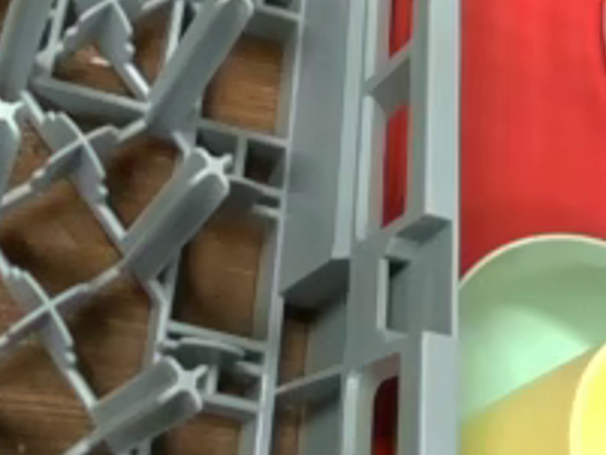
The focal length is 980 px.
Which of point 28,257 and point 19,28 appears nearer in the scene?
point 19,28

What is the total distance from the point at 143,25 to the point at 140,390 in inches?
5.85

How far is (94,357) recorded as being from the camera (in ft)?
0.984

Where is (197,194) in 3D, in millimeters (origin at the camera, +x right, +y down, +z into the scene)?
(-26, -8, 241)

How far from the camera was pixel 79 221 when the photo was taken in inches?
12.38

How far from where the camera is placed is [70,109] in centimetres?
31.6

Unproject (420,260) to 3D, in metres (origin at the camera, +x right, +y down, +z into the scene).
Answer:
(0.029, 0.008, 0.262)

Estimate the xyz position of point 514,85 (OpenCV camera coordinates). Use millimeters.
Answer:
(82, -57, 403)

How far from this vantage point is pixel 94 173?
293 mm

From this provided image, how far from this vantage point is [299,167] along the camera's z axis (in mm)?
324

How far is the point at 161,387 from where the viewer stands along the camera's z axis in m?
0.223

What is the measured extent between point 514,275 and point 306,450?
9.0 cm

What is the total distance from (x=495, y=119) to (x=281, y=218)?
112mm

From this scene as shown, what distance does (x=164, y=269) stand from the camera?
0.310 m

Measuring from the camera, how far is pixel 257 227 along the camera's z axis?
1.094 ft

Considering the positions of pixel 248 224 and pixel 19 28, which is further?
pixel 248 224

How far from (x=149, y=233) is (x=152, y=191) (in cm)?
5.5

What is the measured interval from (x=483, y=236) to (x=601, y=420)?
4.72 inches

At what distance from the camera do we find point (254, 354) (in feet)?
1.019

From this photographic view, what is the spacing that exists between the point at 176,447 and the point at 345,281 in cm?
7.1
